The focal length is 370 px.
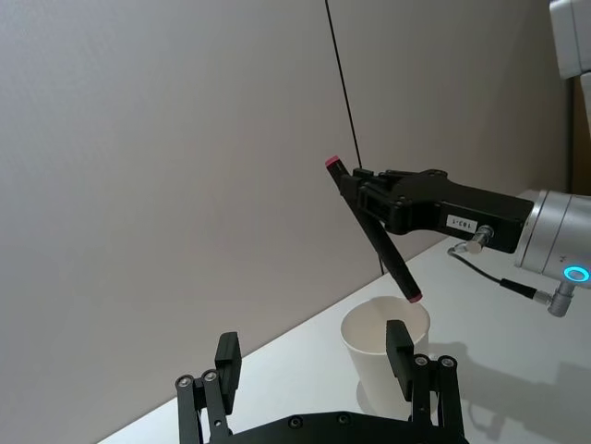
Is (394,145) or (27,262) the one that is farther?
(394,145)

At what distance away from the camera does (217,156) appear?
0.46 m

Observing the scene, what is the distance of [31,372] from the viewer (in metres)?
0.40

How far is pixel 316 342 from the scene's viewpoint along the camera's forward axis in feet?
1.69

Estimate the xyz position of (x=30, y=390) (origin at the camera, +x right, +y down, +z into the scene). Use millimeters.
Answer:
(-298, 195, 403)

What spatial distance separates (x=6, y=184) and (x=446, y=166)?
0.63m

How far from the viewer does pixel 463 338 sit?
45.3cm

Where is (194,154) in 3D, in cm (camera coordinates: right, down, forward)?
(-12.6, -7.5, 44.5)

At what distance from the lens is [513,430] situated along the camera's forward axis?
1.106 ft

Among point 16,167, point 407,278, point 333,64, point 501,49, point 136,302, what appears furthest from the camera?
point 501,49

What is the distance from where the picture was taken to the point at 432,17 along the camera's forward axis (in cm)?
56.2

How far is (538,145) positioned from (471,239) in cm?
65.7

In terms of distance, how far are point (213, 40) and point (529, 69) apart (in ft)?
1.99

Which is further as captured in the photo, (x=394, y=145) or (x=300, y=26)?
(x=394, y=145)

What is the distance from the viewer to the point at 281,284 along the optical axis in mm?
537

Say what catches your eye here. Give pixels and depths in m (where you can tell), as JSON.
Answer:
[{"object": "paper cup", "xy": [370, 347]}, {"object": "pen", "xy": [388, 253], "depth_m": 0.307}]

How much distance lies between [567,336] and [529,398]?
110mm

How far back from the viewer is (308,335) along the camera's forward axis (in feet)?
1.75
